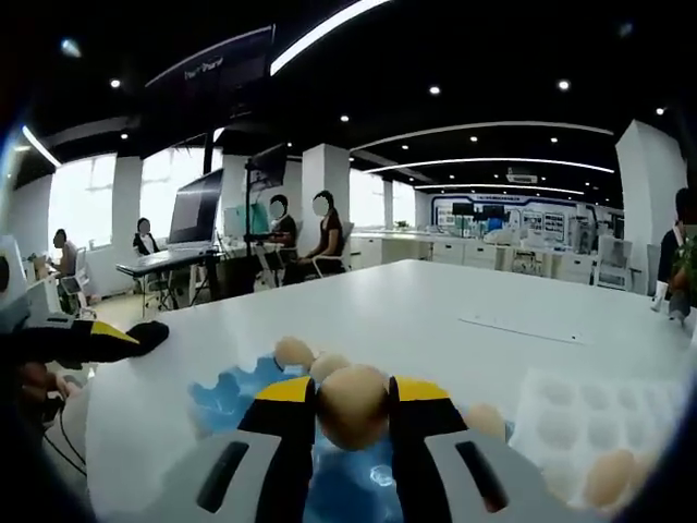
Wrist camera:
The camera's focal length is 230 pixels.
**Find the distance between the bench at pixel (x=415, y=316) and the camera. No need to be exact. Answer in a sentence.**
The camera sees the bench at pixel (x=415, y=316) at a depth of 0.4 metres.

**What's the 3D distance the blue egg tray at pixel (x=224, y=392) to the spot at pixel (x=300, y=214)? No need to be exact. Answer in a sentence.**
Measured in 3D, the distance from the blue egg tray at pixel (x=224, y=392) to the spot at pixel (x=300, y=214) is 5.6 metres.

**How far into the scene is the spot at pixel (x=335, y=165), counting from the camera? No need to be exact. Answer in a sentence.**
Along the camera's viewing axis, the spot at pixel (x=335, y=165) is 4.6 metres out.

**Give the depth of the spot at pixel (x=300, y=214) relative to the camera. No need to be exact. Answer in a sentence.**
The photo places the spot at pixel (x=300, y=214) at a depth of 5.4 metres.

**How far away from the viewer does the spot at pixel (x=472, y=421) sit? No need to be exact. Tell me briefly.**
The depth of the spot at pixel (x=472, y=421) is 0.1 metres.

